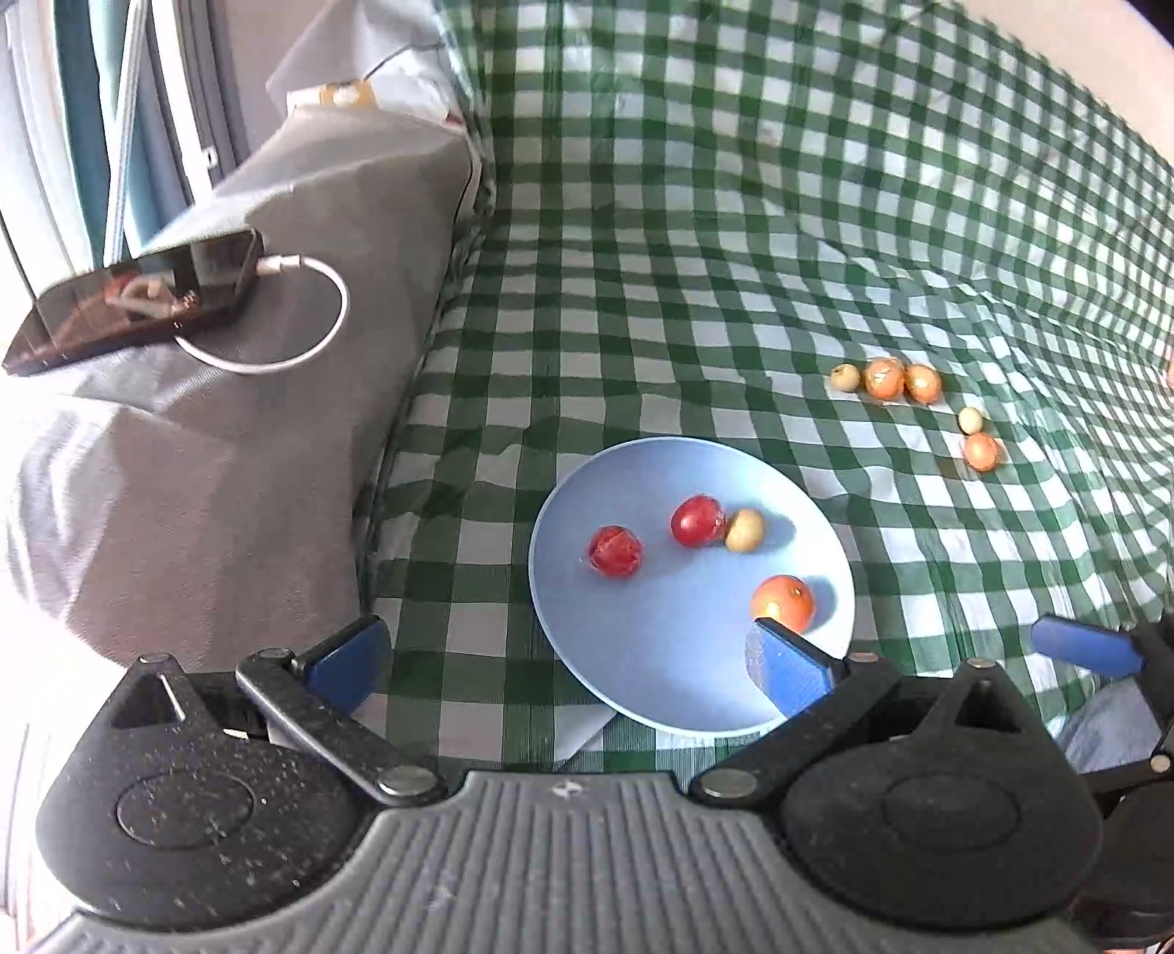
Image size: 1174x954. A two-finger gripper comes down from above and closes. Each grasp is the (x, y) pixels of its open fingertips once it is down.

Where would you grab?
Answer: [[944, 437], [1009, 478]]

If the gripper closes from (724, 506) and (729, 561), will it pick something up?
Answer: Yes

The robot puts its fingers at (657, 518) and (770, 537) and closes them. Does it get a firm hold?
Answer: Yes

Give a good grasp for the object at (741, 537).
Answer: [[654, 517], [773, 541]]

